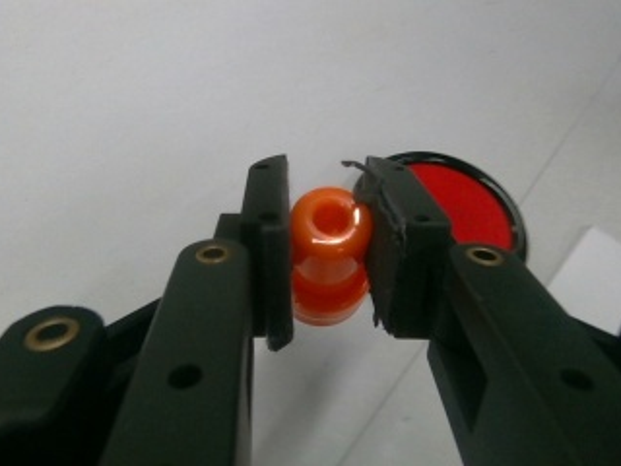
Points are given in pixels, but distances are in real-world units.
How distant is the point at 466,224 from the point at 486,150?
6.0 centimetres

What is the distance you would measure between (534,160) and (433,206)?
14.3cm

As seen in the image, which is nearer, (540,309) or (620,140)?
(540,309)

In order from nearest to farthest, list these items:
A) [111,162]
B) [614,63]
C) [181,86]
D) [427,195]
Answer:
[427,195]
[111,162]
[181,86]
[614,63]

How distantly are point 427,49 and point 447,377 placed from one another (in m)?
0.21

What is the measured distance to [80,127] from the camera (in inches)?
7.04

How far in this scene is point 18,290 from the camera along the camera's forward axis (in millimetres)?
138

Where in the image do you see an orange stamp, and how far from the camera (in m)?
[330,255], 0.101 m

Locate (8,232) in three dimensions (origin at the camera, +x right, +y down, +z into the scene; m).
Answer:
(-0.109, 0.000, 0.148)

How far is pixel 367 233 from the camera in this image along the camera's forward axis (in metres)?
0.10

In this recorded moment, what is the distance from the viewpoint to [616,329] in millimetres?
158

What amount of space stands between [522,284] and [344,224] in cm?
4.5

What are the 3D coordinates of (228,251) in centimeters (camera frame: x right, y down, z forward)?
(-1.5, 0.3, 7.7)

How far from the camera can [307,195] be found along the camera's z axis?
0.11 m

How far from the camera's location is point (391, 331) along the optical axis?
9.0 centimetres

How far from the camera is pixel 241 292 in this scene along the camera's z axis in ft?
0.22

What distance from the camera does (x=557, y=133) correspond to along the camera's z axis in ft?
0.71
